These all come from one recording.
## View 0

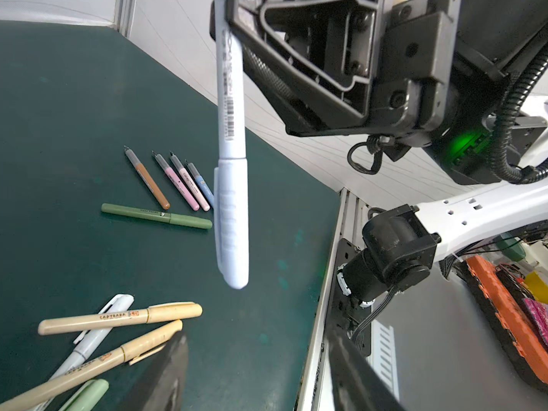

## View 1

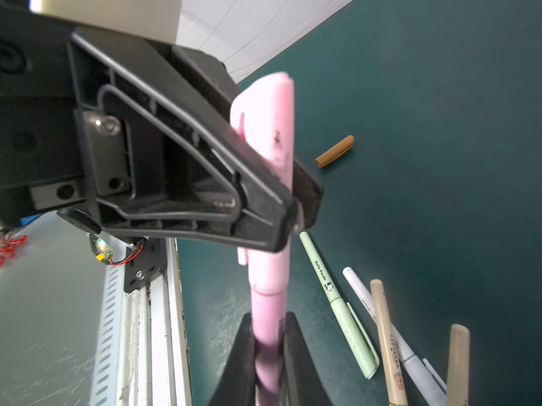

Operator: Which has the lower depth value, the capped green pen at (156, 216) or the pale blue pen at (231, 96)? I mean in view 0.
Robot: The pale blue pen
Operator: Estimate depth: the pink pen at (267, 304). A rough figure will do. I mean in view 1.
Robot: 7 centimeters
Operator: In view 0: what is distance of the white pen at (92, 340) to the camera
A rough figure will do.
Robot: 21 centimeters
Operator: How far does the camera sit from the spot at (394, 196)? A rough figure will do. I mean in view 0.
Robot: 68 centimeters
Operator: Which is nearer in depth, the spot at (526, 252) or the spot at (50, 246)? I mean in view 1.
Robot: The spot at (526, 252)
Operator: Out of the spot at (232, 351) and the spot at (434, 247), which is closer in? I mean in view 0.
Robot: The spot at (232, 351)
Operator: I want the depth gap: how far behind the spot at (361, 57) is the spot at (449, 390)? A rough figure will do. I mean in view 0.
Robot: 28 centimeters
